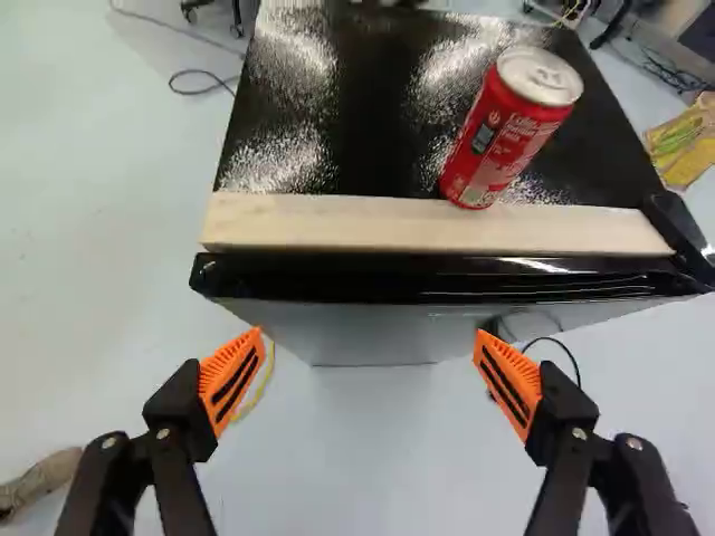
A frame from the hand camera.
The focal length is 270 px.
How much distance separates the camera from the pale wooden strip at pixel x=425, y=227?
~234 mm

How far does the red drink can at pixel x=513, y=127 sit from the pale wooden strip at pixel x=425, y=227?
~94 mm

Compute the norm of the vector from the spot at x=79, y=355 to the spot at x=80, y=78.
~1512 mm

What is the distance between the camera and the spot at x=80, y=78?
~1335 mm

